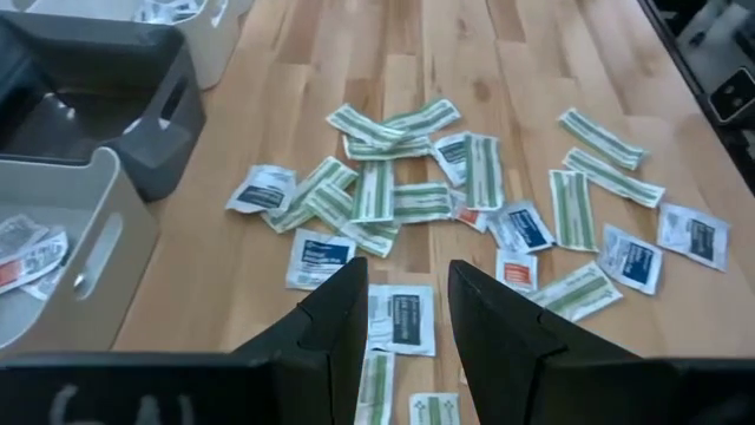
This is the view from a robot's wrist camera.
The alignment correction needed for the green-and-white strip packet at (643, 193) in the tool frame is 23.7 cm right and 4.6 cm down.
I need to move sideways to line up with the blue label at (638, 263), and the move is 20.6 cm right.
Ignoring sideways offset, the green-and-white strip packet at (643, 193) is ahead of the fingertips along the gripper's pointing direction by 24.7 cm.
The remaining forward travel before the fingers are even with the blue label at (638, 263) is 18.9 cm.
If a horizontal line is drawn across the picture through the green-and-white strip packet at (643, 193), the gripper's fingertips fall below it.
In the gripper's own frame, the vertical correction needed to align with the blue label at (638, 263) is 9.1 cm down.
